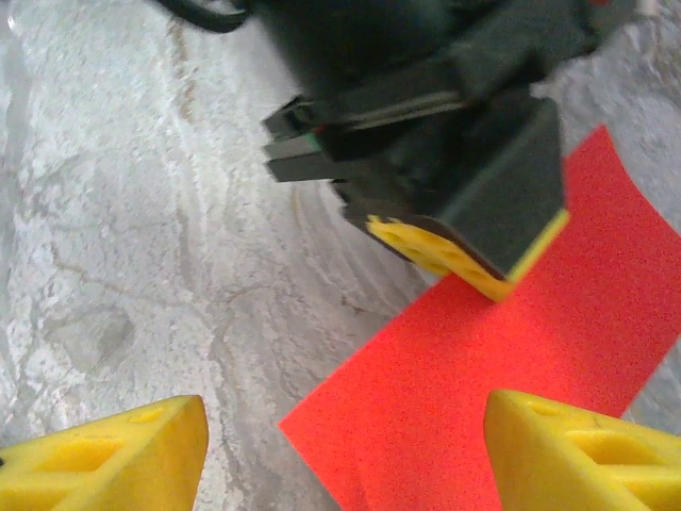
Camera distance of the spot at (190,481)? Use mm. It's 86 mm away.
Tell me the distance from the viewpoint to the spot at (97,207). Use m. The depth is 0.209 m.
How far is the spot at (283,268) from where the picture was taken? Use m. The depth is 0.197 m.
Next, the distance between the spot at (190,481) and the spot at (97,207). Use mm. Somewhere around 170 mm.
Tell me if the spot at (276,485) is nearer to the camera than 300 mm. Yep.
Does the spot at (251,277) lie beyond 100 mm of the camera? Yep.
